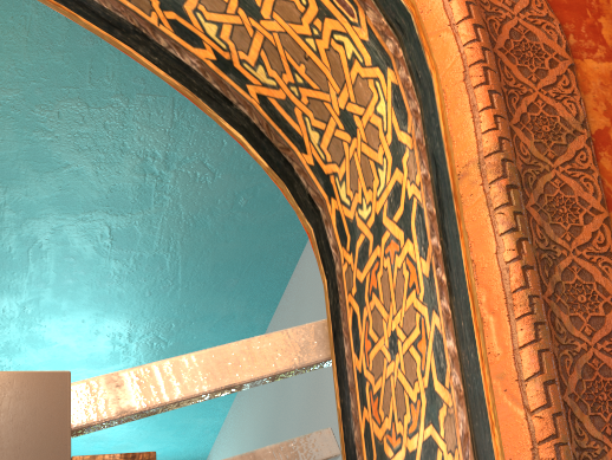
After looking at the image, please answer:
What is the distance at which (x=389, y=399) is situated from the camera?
2644mm

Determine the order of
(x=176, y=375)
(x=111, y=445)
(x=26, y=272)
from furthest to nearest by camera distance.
(x=111, y=445)
(x=26, y=272)
(x=176, y=375)

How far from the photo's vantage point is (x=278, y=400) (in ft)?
22.0

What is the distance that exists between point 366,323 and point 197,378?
0.61m

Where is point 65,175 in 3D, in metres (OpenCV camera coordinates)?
(-1.12, -0.24, 5.34)

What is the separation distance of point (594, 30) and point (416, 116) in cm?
52

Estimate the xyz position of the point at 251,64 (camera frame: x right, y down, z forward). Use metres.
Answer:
(-0.16, -0.49, 3.24)

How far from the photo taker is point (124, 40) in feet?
11.7

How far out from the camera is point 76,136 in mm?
5064

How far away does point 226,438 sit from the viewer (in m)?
8.55

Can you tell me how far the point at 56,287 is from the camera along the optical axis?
20.8ft

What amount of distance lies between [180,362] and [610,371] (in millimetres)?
1539

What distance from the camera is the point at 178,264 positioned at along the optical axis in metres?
6.21

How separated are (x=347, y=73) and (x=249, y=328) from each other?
438 cm

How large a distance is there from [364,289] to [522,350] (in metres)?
0.99

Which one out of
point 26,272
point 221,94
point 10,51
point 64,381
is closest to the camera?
point 64,381

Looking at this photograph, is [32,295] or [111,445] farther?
[111,445]

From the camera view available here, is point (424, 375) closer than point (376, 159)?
Yes

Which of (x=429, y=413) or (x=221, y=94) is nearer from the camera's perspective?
(x=429, y=413)

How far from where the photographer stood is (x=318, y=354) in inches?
131

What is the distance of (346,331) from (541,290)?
1.06 m

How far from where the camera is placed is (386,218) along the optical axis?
273 cm

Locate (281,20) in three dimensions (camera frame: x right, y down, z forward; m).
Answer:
(-0.07, -0.58, 3.02)
